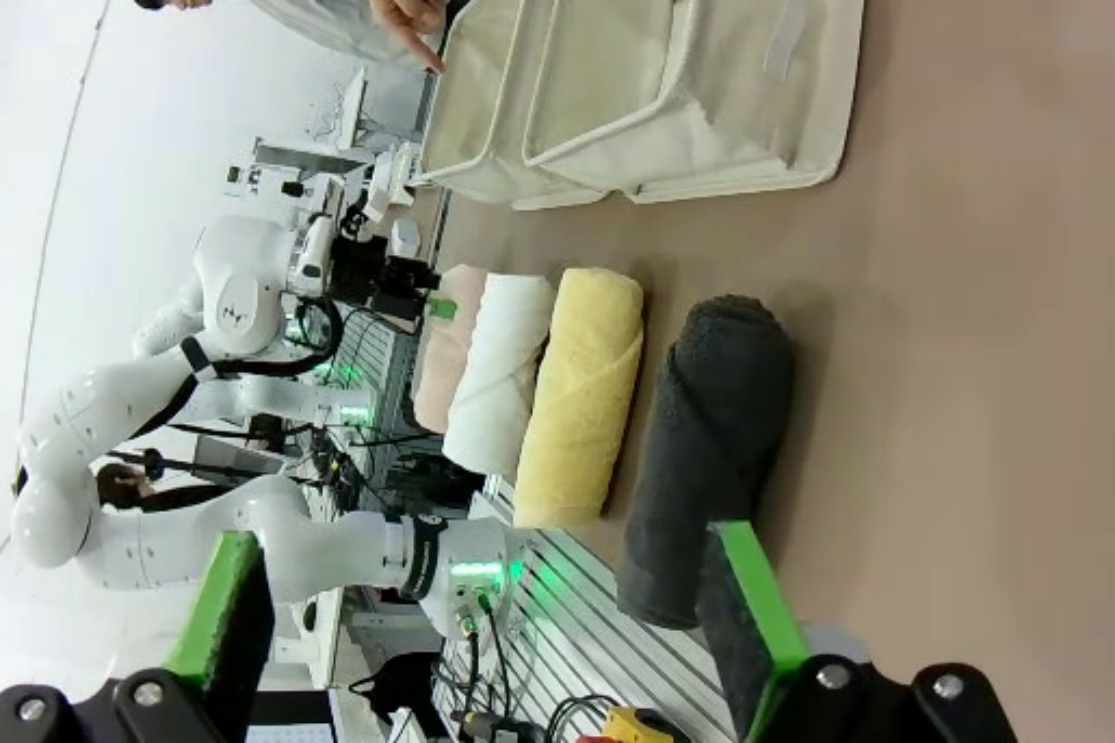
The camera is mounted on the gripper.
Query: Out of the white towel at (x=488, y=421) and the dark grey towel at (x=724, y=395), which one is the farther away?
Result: The white towel
